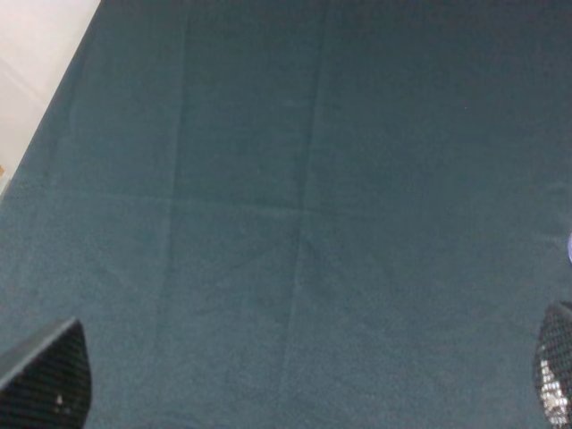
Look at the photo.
<question>Work out how far the point at <379, 13> is from the camera's viewpoint. Report lengths in mm.</question>
<answer>Roughly 538mm.</answer>
<question>depth of the point at <159, 98>
Report lengths in mm.</question>
<answer>Roughly 472mm.</answer>
<question>I need to know: is the point at <89, 112> over 240mm from the camera? (Y/N)</question>
<answer>Y.</answer>
<question>which is deeper the point at <273, 47> or the point at <459, 186></question>
<answer>The point at <273, 47>.</answer>
<question>camera distance: the point at <220, 214> less than the point at <241, 386>? (Y/N)</question>
<answer>N.</answer>
